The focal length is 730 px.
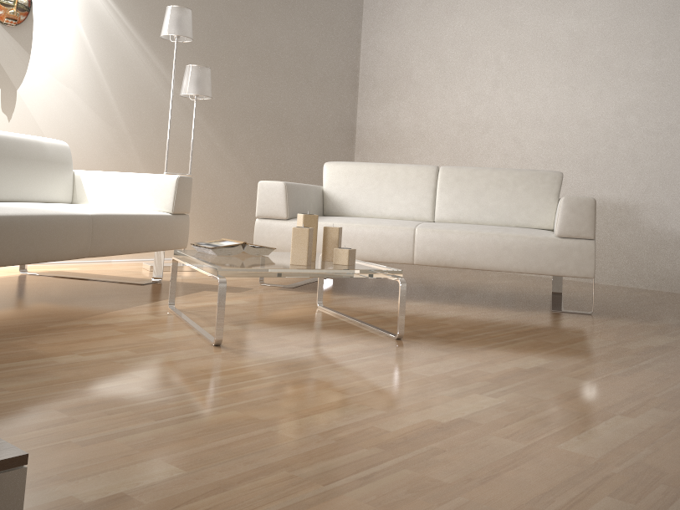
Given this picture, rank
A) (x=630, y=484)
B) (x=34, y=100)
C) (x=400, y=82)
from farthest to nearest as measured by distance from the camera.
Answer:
(x=400, y=82), (x=34, y=100), (x=630, y=484)

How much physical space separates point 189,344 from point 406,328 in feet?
3.03

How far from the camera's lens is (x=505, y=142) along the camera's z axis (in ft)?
18.9

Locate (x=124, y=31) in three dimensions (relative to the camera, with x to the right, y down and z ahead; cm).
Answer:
(-148, -151, 487)

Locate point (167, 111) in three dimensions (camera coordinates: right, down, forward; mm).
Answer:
(-1239, -1025, 5215)

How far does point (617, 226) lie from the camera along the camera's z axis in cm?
521

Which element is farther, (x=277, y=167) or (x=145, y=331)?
(x=277, y=167)

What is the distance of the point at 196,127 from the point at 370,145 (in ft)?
6.05

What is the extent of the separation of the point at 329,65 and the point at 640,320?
12.5 ft

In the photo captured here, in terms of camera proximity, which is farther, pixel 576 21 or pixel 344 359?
pixel 576 21

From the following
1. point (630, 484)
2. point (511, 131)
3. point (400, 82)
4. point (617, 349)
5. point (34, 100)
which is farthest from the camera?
point (400, 82)

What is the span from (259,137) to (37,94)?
186 cm

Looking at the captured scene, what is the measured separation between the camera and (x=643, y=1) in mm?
4986

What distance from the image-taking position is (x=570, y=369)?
7.87ft

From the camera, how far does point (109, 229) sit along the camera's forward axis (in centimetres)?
333

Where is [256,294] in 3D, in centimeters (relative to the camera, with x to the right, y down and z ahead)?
(-42, 19, 378)

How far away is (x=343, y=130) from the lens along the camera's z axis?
21.8 ft

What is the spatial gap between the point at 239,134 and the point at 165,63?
33.6 inches

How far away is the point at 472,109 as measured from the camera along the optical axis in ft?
19.5

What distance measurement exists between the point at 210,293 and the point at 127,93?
1958 mm

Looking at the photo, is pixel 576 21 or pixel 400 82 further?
pixel 400 82

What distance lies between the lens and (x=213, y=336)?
265 cm

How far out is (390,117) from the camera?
652 cm
